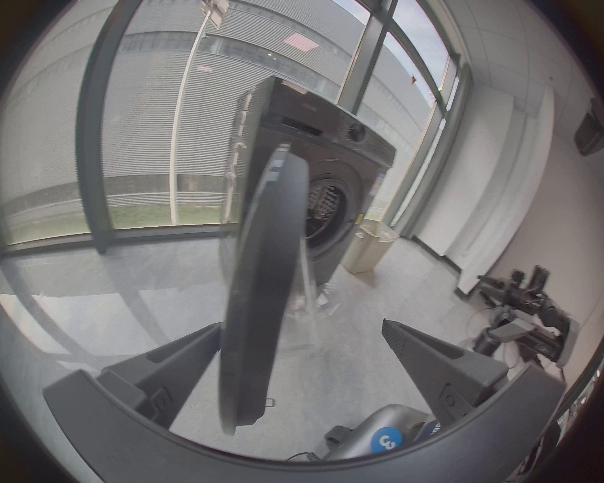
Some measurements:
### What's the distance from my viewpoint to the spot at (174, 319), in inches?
21.0 inches

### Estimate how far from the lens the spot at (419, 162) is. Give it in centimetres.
171.0 centimetres

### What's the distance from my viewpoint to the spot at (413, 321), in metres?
0.933 metres

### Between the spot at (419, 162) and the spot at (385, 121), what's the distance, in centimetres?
101.0 centimetres

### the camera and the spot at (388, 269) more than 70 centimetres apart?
Yes

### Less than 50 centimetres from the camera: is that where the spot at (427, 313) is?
No

